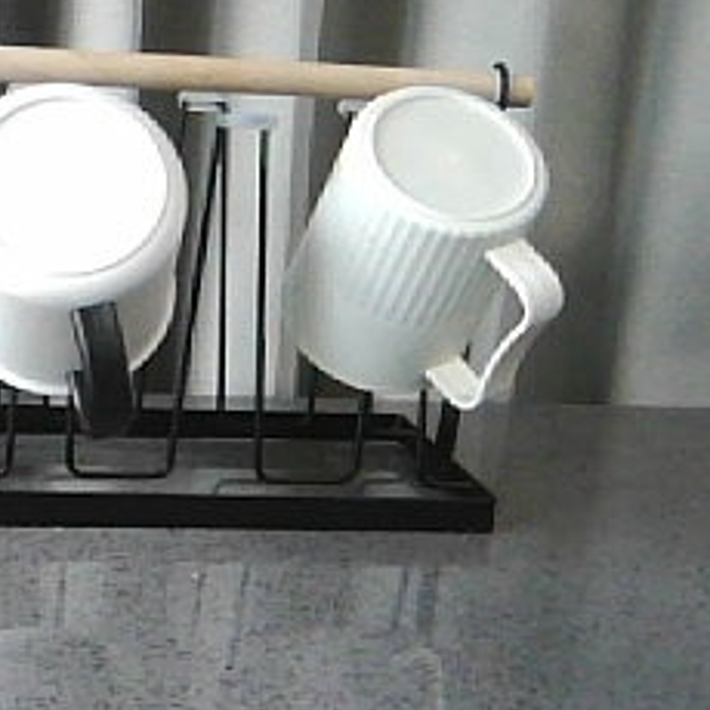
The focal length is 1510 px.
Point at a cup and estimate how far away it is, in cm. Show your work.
Location: (412, 254)
Opposite edges: (376, 393), (502, 114)
Apparent span = sqrt((502 - 376)**2 + (393 - 114)**2) = 306 px
Actual span ~ 11.7 cm
Depth = focal length * actual span / apparent span = 1510 * 11.7 / 306 = 57.7 cm
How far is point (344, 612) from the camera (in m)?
0.52
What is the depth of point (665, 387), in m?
0.85
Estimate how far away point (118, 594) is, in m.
0.53
